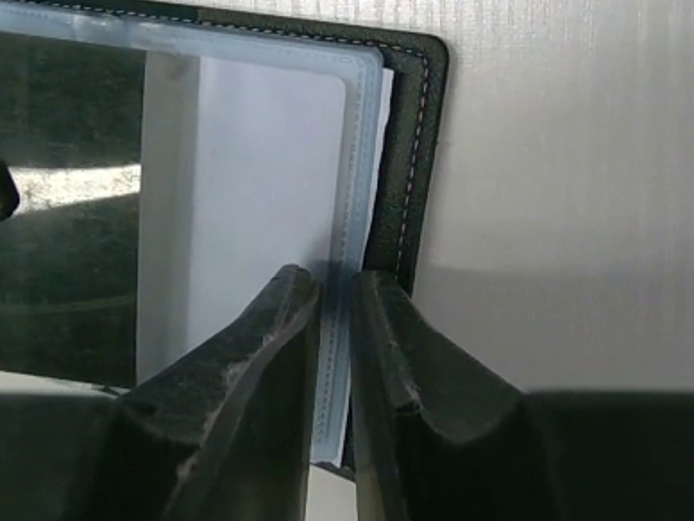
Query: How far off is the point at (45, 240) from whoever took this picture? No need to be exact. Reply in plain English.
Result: Looks like 172 mm.
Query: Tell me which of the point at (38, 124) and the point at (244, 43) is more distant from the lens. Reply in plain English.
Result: The point at (38, 124) is deeper.
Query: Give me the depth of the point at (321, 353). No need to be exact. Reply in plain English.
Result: The point at (321, 353) sits about 161 mm away.
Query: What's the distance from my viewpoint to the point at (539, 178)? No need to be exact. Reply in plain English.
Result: 141 mm or so.
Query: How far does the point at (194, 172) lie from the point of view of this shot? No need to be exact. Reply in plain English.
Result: It's about 157 mm away.
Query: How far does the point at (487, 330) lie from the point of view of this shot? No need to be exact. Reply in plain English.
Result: It's 153 mm away.
